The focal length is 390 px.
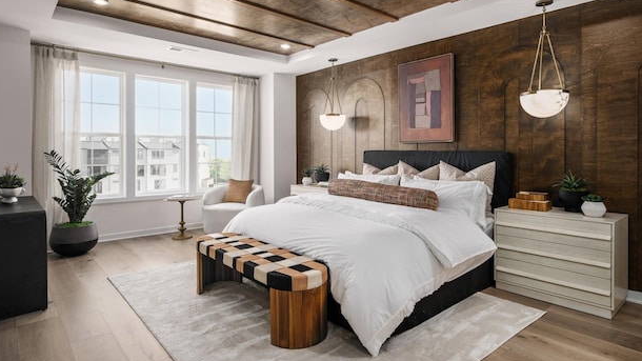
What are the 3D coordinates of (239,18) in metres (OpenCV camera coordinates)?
(-0.83, -1.65, 3.94)

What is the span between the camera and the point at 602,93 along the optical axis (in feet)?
10.3

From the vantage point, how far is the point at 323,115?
5299mm

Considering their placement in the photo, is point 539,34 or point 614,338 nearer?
point 614,338

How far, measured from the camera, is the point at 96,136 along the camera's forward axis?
5181 millimetres

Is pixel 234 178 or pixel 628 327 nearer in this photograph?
pixel 628 327

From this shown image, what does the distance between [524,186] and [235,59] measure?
3828mm

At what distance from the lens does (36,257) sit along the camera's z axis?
2.81 m

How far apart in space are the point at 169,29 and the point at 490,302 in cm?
422

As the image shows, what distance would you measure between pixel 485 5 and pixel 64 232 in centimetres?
482

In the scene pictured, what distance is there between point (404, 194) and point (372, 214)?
47cm

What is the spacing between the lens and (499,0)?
10.5 ft

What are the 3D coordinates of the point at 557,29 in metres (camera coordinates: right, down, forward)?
(2.07, -1.32, 3.38)

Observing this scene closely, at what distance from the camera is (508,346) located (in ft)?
7.70

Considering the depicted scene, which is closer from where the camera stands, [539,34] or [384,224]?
[384,224]

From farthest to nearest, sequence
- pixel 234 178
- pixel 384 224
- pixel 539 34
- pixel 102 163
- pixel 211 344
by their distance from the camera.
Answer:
pixel 234 178, pixel 102 163, pixel 539 34, pixel 384 224, pixel 211 344

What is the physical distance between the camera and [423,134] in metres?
4.42

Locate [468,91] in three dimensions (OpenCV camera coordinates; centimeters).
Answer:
(155, -94, 404)

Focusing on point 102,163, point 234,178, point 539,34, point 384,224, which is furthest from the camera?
point 234,178

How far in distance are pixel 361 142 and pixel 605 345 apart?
349cm

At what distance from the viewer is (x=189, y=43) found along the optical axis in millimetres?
4508

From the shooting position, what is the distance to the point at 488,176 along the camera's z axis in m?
3.65

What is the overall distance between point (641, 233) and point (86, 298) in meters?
4.45
